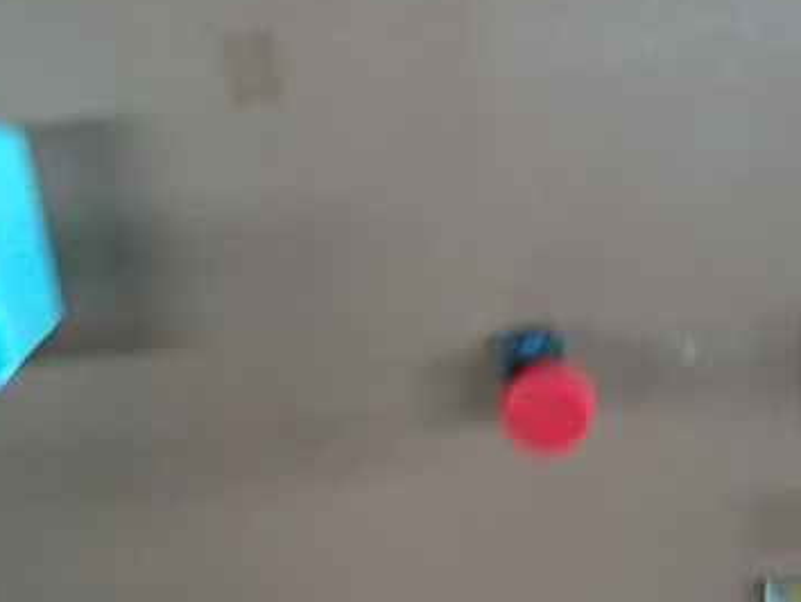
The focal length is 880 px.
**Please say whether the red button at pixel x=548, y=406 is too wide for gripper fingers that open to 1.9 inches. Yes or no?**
No

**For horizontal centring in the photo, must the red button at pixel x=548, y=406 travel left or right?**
left

